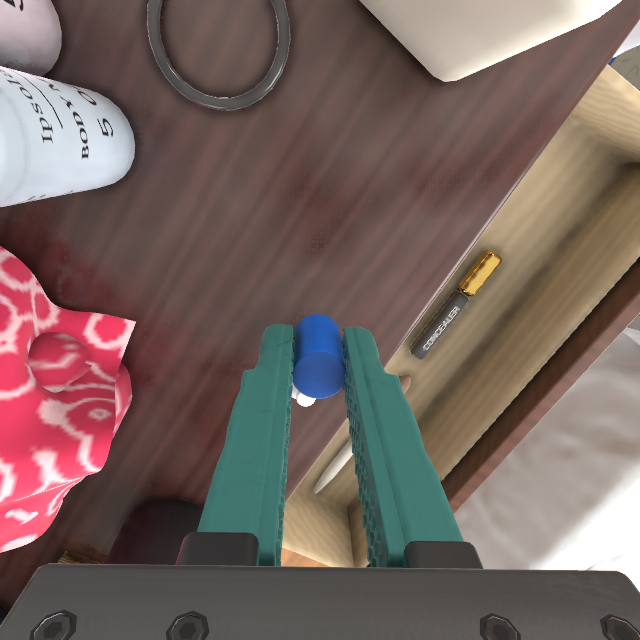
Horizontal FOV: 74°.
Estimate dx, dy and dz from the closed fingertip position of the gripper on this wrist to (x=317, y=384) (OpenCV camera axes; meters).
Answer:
(0.000, 0.012, -0.022)

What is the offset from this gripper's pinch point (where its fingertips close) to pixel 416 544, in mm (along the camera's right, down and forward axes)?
(17, 28, -96)

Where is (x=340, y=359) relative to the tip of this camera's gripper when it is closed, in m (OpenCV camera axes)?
(0.008, 0.003, -0.024)

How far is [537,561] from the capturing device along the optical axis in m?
1.019

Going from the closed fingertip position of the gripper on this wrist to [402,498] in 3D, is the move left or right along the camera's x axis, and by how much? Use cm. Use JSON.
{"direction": "right", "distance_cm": 1.7}

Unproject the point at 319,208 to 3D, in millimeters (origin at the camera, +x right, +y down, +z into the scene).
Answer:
(0, -65, 246)

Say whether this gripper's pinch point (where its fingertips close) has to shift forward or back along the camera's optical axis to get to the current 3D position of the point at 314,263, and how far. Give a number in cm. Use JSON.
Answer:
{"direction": "forward", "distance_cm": 9.1}

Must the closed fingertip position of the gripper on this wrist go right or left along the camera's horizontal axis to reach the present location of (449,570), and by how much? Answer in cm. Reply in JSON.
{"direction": "right", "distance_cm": 1.9}

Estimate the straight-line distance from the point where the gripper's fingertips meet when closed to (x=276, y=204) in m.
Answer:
0.111

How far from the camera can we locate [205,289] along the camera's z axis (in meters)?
0.262

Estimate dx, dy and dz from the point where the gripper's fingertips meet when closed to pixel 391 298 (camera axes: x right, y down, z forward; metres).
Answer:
(0.046, -0.023, 0.101)

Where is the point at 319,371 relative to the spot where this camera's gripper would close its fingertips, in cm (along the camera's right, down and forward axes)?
(0.1, 0.8, -2.3)

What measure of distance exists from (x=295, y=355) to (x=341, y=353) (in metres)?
0.016

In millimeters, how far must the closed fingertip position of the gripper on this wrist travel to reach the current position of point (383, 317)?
114

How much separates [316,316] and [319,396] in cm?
3.6

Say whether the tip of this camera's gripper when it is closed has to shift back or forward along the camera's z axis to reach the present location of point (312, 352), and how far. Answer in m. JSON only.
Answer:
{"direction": "back", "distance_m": 0.026}

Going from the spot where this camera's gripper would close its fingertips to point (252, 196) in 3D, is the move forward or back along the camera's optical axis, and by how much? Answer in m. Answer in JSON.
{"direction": "forward", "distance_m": 0.075}

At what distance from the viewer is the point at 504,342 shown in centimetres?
39.1

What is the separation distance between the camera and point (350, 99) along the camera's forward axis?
22.6cm
